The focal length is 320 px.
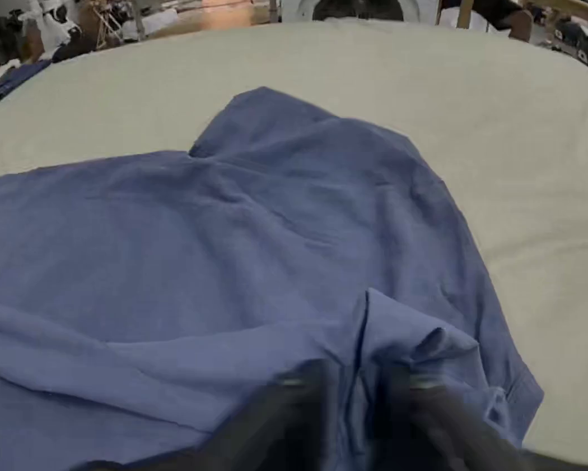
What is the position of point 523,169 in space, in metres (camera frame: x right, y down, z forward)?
(0.216, -0.063, 0.243)

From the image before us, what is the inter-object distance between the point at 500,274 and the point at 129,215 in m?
0.275

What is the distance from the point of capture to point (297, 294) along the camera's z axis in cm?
16.7

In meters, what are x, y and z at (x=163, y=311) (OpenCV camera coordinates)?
(-0.075, 0.043, 0.171)

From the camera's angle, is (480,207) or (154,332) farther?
(480,207)

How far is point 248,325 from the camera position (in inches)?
6.29

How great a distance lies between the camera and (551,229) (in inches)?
7.64

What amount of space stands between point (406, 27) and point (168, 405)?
805 mm

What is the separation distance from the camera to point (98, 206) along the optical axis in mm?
246

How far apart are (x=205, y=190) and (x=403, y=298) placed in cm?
16.0

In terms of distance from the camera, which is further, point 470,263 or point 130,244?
point 130,244

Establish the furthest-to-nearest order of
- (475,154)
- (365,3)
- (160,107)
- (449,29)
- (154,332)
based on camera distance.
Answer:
(365,3) > (449,29) > (160,107) > (475,154) > (154,332)

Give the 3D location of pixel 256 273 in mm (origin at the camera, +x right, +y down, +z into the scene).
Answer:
(-21, 21, 177)

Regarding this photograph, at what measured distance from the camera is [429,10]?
2.922ft

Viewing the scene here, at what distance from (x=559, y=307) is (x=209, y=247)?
0.232 meters

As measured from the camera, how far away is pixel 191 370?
14.0 centimetres

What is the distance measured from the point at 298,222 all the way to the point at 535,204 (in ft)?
0.652

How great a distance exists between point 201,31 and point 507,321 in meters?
0.897

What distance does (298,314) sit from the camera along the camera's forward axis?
0.159 metres

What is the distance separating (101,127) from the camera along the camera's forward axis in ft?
1.227

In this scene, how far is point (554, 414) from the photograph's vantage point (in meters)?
0.114

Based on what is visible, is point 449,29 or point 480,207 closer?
point 480,207

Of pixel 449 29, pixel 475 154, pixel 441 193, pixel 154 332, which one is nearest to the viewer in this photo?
pixel 154 332
